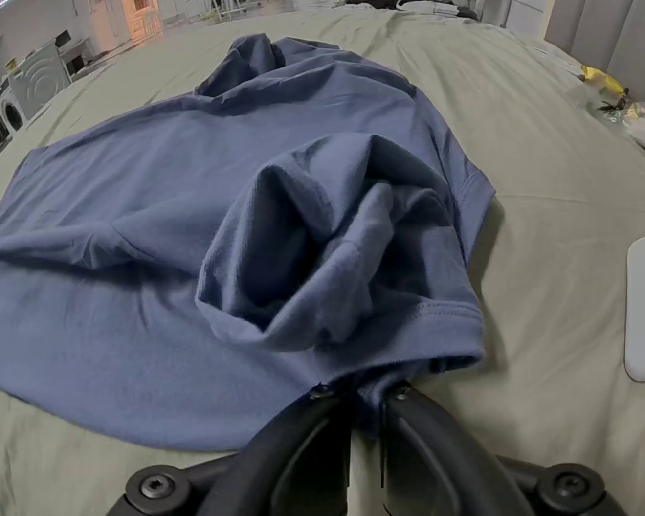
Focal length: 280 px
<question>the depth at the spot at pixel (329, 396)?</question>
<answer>Approximately 8.7 cm</answer>
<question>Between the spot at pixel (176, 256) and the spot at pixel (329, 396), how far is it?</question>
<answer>Approximately 9.8 cm</answer>
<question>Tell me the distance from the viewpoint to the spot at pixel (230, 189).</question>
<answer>Approximately 16.2 cm</answer>
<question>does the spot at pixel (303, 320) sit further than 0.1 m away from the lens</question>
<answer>No</answer>
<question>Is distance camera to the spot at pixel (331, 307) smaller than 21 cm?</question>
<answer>Yes</answer>
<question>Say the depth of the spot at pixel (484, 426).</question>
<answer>Approximately 9.1 cm</answer>
